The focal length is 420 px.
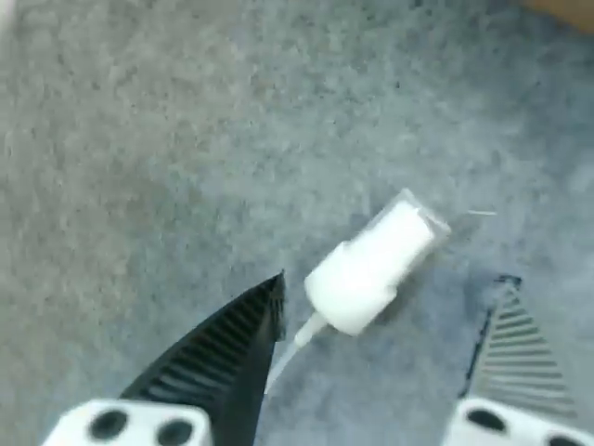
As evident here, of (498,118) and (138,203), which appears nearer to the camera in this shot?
(498,118)

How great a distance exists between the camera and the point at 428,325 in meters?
0.129

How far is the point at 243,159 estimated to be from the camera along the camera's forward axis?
0.487 ft

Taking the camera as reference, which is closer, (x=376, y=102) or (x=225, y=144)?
(x=376, y=102)

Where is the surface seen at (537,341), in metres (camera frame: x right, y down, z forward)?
(0.053, 0.026, 0.092)

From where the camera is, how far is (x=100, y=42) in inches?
6.61

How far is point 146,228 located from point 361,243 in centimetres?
9.6

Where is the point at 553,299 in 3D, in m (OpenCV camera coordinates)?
(0.070, 0.021, 0.114)

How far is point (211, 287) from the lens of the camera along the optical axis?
162mm

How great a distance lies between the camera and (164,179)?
16.4 cm

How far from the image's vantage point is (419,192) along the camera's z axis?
12.5cm

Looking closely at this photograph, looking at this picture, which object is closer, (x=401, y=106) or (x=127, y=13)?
(x=401, y=106)

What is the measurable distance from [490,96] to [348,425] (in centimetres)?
11.4

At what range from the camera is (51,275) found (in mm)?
200

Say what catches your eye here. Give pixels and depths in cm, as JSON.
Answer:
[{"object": "grey carpet", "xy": [140, 139], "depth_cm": 16.6}]

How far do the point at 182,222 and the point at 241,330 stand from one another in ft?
0.232

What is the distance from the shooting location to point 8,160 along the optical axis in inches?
7.90

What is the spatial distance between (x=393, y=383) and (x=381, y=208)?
0.057m
